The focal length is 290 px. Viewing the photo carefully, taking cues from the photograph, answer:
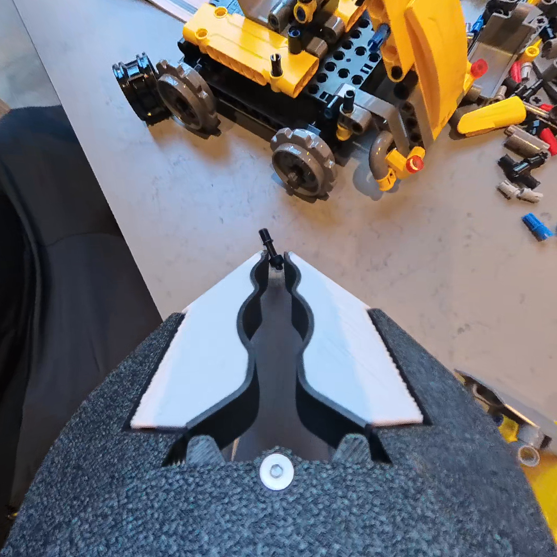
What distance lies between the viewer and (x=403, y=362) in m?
0.08

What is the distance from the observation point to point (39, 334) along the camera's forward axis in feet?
0.83

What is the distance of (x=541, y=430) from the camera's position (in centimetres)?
11.4

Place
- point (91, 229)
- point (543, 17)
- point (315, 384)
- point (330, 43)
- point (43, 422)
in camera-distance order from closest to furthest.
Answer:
point (315, 384) → point (330, 43) → point (543, 17) → point (43, 422) → point (91, 229)

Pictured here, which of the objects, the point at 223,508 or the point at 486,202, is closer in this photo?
the point at 223,508

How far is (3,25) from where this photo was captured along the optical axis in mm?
1199

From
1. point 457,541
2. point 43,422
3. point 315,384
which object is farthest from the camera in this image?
point 43,422

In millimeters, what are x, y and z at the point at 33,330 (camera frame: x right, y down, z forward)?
(-211, 46, 252)

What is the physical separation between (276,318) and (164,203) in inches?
3.86

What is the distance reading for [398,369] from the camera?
0.248 ft

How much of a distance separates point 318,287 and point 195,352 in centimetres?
5.0

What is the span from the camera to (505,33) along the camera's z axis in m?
0.16

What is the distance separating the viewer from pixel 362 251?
162 mm

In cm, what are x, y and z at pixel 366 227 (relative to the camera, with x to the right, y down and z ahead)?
(5.0, -2.8, 16.5)

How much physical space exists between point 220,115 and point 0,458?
0.31 m

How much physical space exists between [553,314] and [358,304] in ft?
0.40

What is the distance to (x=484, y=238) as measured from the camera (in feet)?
0.52

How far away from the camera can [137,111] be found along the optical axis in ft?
0.58

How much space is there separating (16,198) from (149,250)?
0.788 feet

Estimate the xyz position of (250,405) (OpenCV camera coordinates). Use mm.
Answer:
(-7, 31, 71)

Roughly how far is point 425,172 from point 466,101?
0.05 metres

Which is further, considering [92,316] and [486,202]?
[92,316]

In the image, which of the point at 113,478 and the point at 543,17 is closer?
the point at 113,478
